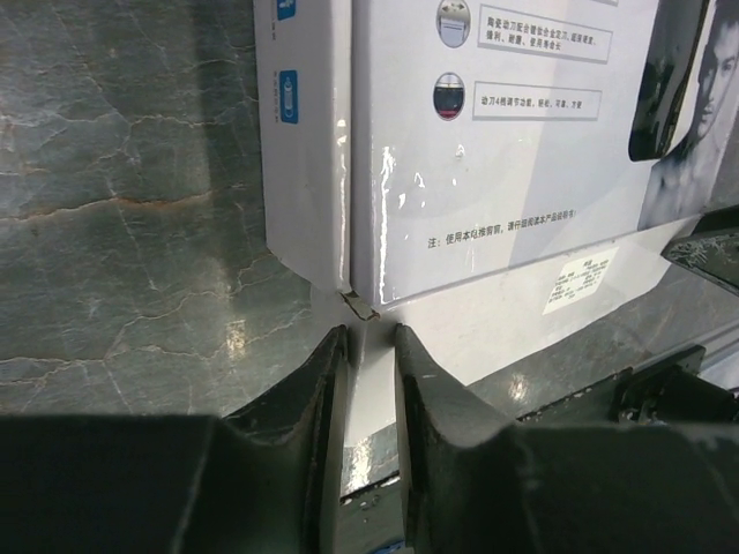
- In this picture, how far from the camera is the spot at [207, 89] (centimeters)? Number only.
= 15.7
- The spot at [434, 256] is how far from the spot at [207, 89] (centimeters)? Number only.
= 9.8
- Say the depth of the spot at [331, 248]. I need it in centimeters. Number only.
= 13.7
